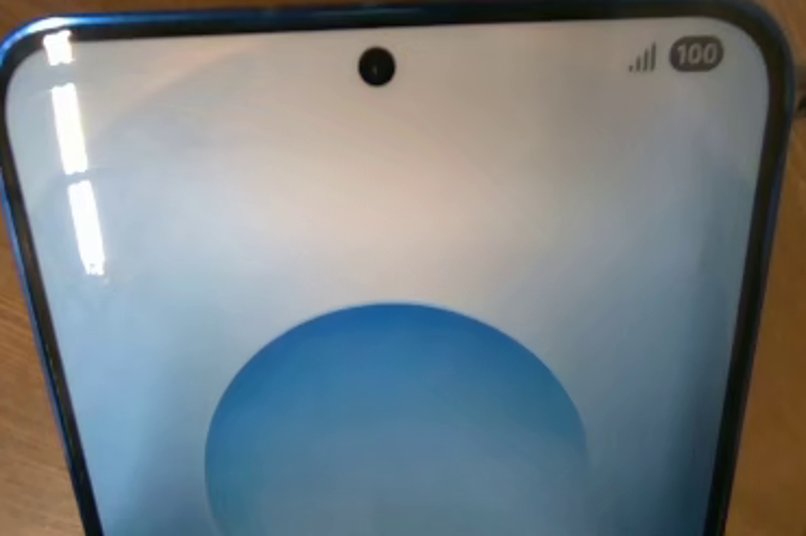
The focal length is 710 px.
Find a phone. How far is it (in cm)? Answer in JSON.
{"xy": [395, 218], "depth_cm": 6.9}
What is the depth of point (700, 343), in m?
0.072
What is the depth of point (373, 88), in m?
0.065
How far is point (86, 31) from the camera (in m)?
0.063
